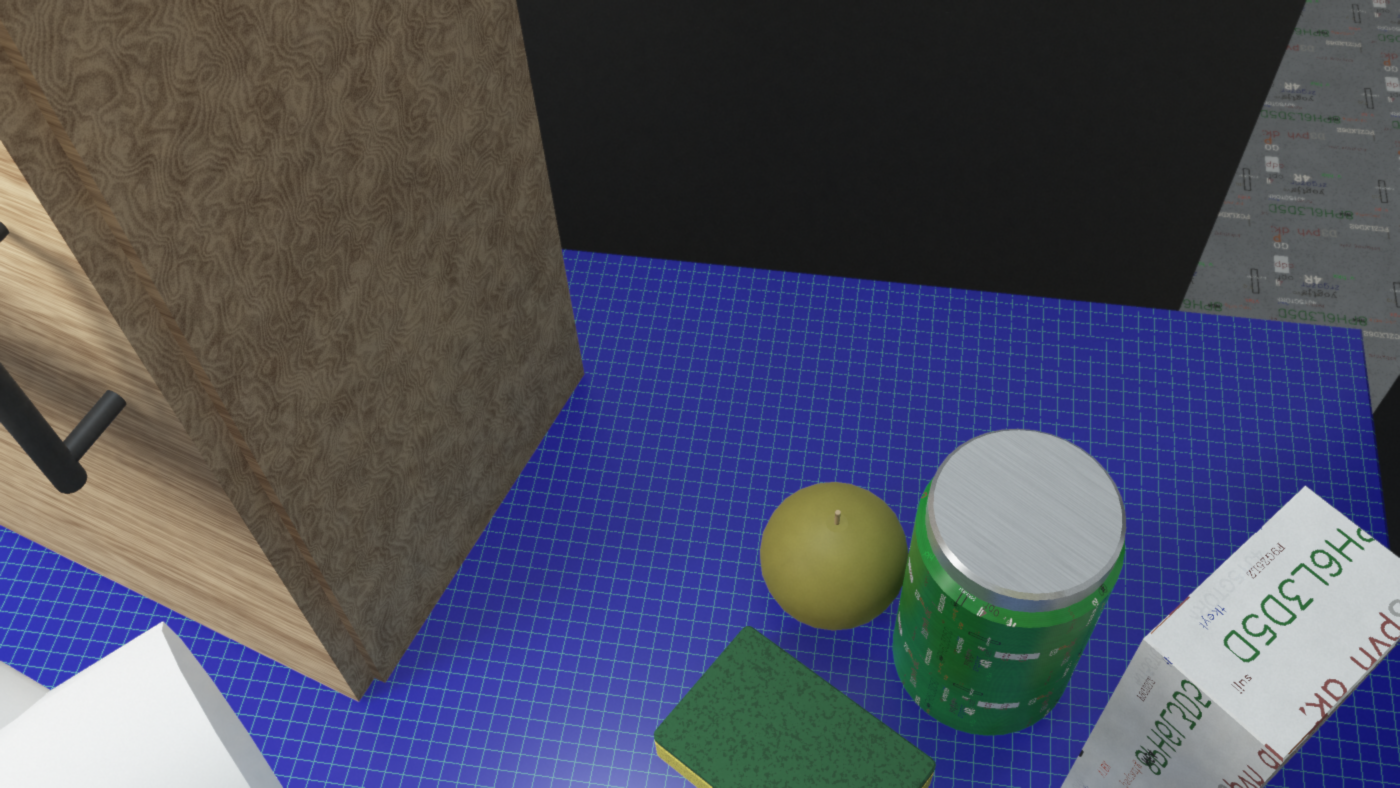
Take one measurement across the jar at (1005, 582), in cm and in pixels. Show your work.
Physical span ≈ 8.1 cm
Opposite edges: (912, 539), (1095, 623)
Apparent span = √((1095 − 912)² + (623 − 539)²) = 201 px
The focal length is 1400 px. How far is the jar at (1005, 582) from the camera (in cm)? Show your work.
Distance from the camera = focal length × physical span ÷ apparent span = 1400 × 8.1 ÷ 201 = 56.4 cm
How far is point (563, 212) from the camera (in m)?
1.33
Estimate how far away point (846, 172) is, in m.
1.23
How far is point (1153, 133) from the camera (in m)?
1.14
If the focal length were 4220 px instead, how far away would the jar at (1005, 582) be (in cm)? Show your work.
Distance from the camera = focal length × physical span ÷ apparent span = 4220 × 8.1 ÷ 201 = 170.1 cm
